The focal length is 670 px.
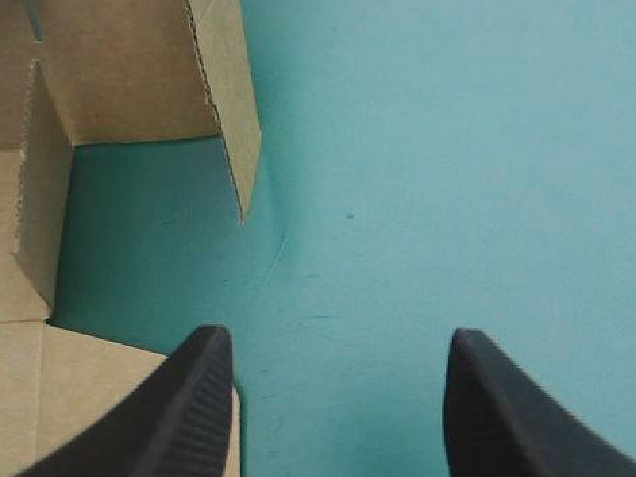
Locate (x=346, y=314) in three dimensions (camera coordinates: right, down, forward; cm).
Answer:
(1.4, 3.8, 33.9)

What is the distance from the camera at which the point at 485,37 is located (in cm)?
37.4

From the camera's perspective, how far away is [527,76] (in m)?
0.366

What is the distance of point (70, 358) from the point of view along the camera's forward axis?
0.341 m

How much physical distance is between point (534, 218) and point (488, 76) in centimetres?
8.5

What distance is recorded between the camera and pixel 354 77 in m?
0.375

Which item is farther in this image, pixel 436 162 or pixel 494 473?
pixel 436 162

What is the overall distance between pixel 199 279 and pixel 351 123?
11.8cm

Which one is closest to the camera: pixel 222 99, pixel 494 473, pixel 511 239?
pixel 494 473

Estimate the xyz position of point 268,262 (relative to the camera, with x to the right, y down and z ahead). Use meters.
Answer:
(-0.026, 0.013, 0.350)

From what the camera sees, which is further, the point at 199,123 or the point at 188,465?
the point at 199,123

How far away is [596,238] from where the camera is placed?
340 millimetres

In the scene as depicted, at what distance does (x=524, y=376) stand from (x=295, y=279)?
0.251m

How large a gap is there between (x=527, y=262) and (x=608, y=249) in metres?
0.041

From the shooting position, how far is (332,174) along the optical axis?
1.184 ft

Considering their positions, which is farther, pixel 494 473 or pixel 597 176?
pixel 597 176

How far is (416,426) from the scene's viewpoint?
0.322 m

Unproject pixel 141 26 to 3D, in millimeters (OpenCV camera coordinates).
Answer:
(-81, -97, 304)

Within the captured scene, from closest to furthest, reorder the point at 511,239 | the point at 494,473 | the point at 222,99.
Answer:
the point at 494,473, the point at 222,99, the point at 511,239

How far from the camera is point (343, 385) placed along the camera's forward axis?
0.329m

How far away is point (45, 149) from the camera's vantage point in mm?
337

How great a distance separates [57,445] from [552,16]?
344 mm

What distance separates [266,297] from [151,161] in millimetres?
103
